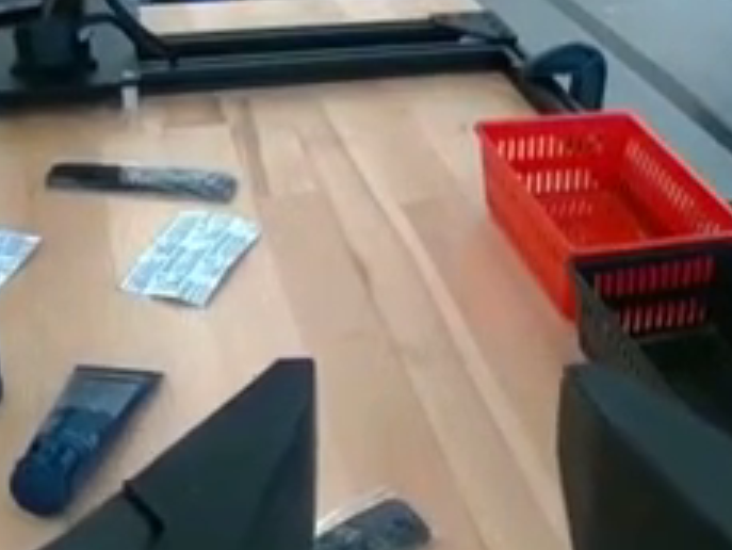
Q1. Checking: how far is the surface at 212,481 from my camera right now, in cm? Number only.
A1. 7.6

Q2. I'm trying to figure out if the surface at 449,494 or the surface at 634,164 is closer to the camera. Which?
A2. surface at 449,494

Q3. Please compute the straight-line distance between the surface at 273,410 and the surface at 634,164. (Unit: cm) Number only.
A3. 62.4

